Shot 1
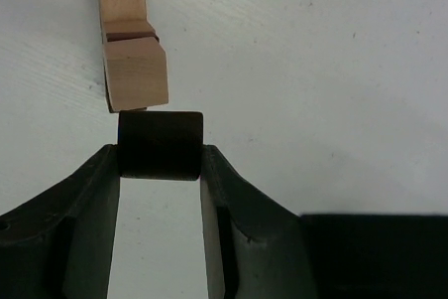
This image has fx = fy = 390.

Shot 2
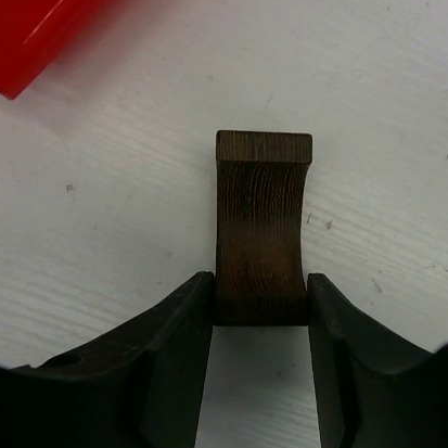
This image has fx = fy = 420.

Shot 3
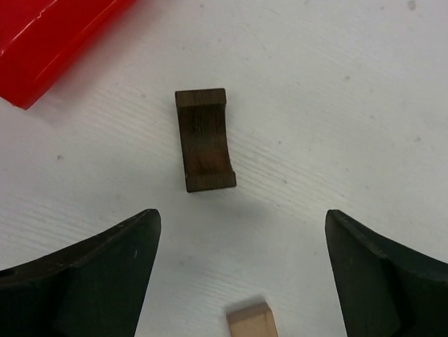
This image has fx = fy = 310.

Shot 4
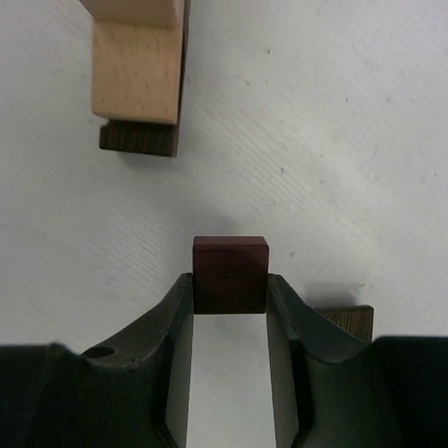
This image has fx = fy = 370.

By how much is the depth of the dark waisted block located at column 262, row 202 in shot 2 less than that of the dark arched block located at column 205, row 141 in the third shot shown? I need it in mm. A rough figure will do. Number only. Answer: 56
